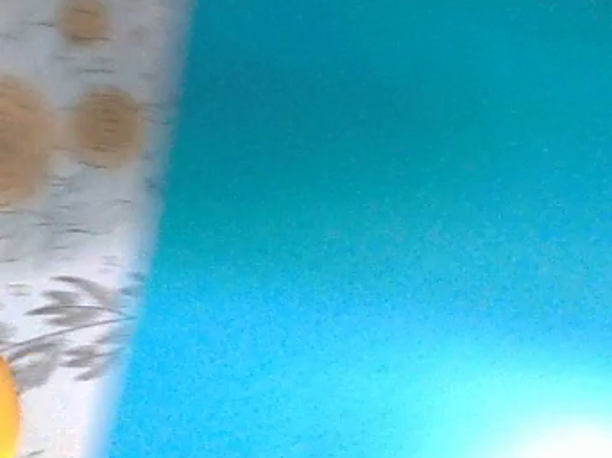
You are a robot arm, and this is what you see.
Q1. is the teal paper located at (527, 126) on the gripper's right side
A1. Yep.

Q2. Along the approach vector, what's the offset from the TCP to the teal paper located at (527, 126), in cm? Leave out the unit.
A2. 7.8

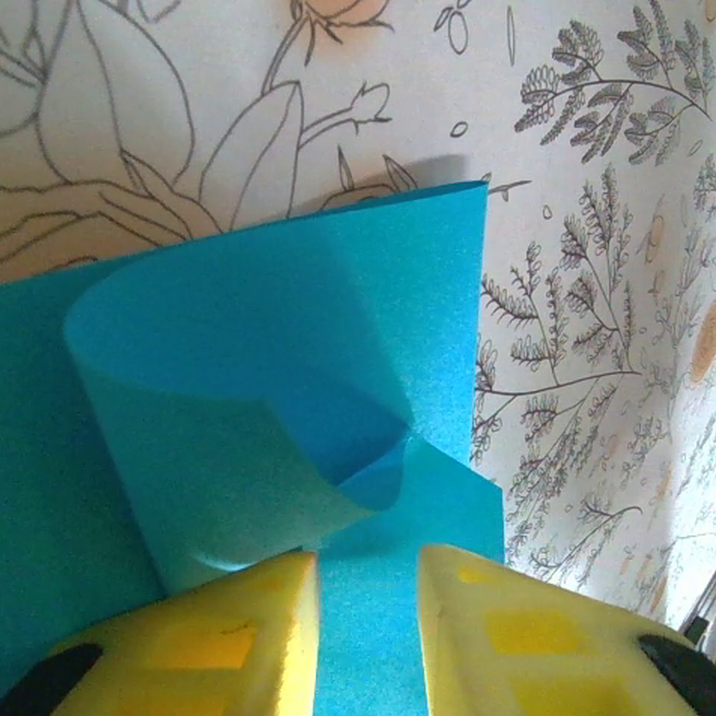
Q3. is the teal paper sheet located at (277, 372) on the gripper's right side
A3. Nope.

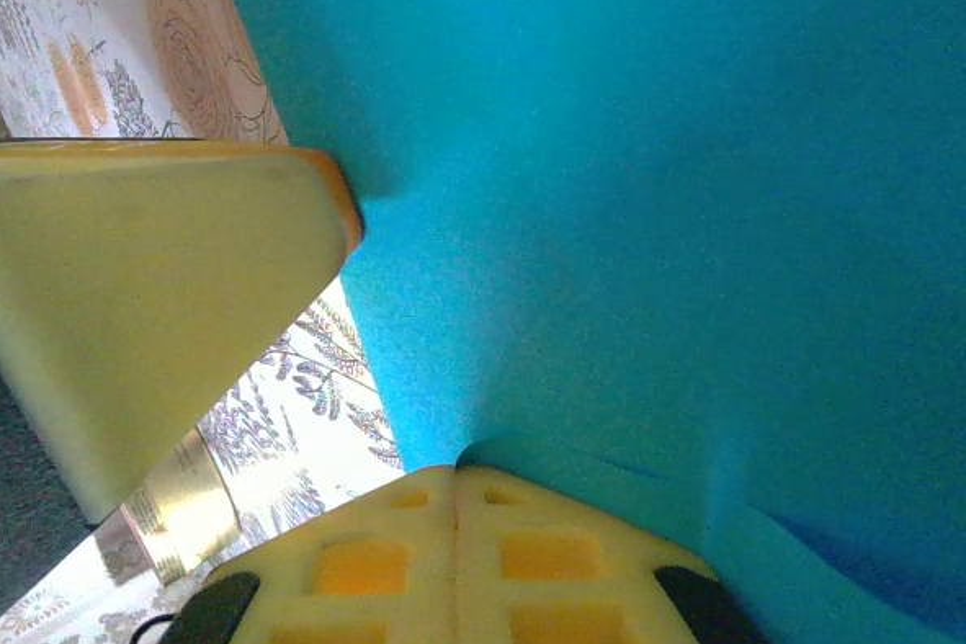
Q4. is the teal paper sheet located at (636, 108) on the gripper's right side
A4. Yep.

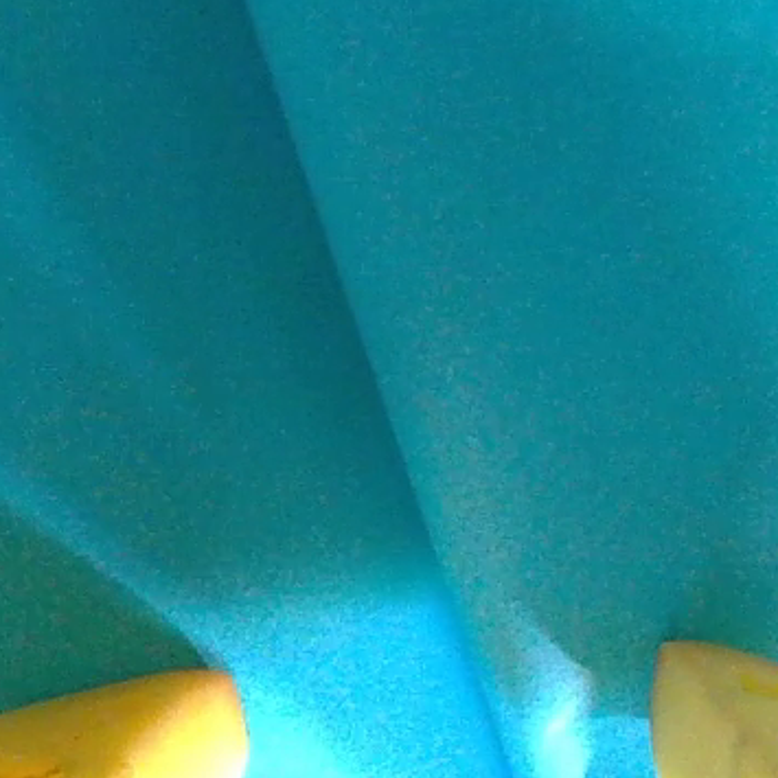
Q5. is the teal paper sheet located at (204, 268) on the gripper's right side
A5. Nope.

